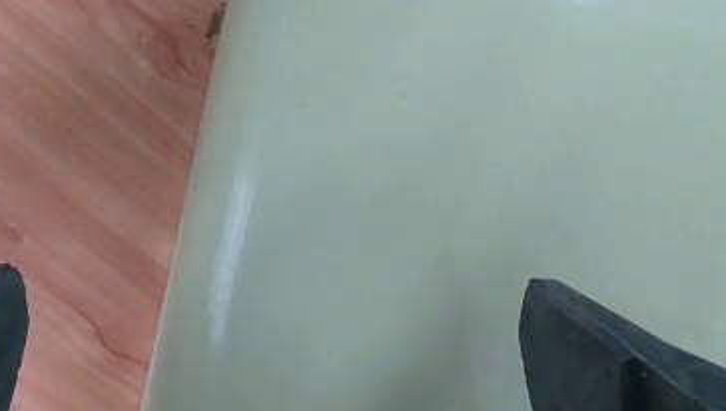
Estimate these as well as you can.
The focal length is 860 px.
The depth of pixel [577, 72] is 199 millimetres.
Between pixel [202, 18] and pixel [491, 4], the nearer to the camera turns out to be pixel [491, 4].
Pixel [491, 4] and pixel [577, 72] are 25 millimetres apart.
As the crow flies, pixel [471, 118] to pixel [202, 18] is 205 millimetres.
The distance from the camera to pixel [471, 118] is 195 millimetres.
